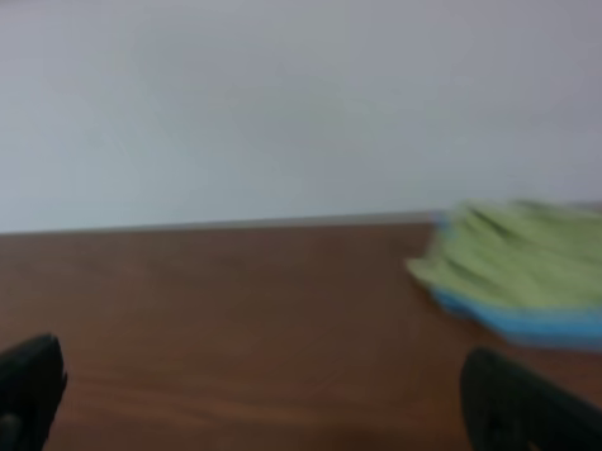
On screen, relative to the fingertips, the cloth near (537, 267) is higher.
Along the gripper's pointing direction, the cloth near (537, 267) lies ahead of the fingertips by 27.5 centimetres.
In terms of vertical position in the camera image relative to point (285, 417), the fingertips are further up.
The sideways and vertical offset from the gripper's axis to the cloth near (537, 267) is 27.1 centimetres to the right and 13.7 centimetres down.
